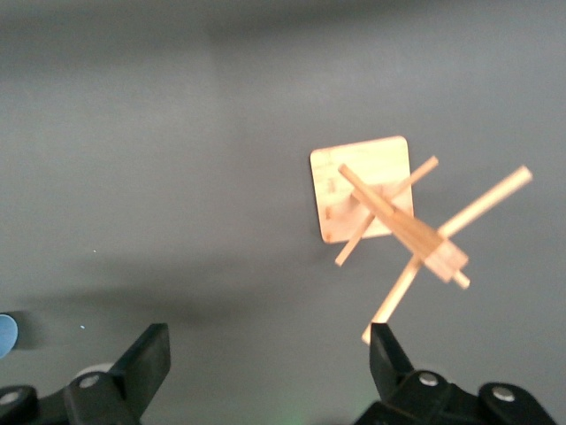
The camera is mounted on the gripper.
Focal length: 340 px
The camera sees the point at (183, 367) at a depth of 26.2 inches.
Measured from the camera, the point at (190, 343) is 25.8 inches away.
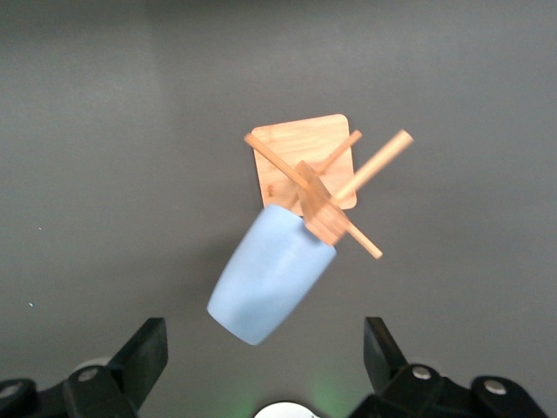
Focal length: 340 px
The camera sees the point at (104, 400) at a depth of 3.6 inches.
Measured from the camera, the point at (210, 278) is 24.9 inches away.
